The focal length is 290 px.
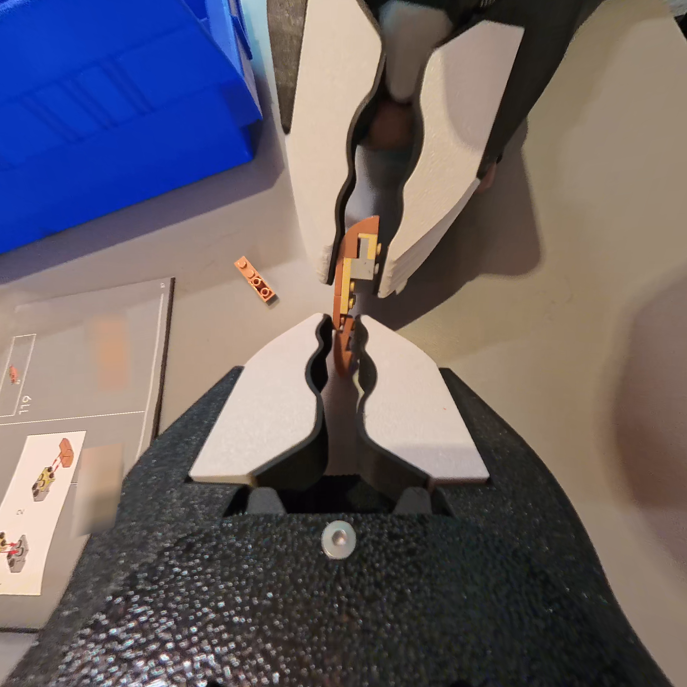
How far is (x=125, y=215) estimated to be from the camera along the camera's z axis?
21.8 cm

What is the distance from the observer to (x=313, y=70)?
97mm

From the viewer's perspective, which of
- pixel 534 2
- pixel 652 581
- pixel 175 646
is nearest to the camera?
pixel 175 646

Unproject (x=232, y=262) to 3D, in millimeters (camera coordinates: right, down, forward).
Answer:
(-72, -53, 187)

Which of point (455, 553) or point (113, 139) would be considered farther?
point (113, 139)

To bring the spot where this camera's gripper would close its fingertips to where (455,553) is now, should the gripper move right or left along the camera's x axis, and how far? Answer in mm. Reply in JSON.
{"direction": "right", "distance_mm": 19}

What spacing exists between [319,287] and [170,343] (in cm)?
9.9

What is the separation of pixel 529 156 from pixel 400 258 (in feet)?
0.414

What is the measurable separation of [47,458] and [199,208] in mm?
181

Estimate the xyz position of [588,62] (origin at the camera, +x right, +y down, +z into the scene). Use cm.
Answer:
(15.1, -17.3, 17.8)

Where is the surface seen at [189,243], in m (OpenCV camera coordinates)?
(-0.106, -0.069, 0.198)

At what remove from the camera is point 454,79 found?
9.4 centimetres

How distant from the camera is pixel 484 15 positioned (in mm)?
88

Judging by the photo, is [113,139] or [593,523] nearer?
[593,523]

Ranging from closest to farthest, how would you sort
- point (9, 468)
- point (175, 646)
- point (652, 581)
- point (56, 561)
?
1. point (175, 646)
2. point (652, 581)
3. point (56, 561)
4. point (9, 468)

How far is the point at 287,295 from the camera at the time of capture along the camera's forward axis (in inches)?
6.81

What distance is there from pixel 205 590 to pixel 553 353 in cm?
15.6

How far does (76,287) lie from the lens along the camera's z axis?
0.676 ft

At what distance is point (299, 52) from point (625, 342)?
0.581 ft

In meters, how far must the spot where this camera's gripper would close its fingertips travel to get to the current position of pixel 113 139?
0.175

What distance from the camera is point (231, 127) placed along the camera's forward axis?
18.0 centimetres

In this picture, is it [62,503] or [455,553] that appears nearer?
[455,553]

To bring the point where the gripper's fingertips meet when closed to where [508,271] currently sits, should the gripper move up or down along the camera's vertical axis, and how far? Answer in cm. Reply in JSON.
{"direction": "up", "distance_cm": 2.6}

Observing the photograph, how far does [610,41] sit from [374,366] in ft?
0.862

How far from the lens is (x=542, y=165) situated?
0.165 meters

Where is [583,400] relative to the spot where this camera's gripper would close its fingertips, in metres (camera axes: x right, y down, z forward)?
(0.108, 0.037, -0.013)

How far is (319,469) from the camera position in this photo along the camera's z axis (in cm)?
7.5
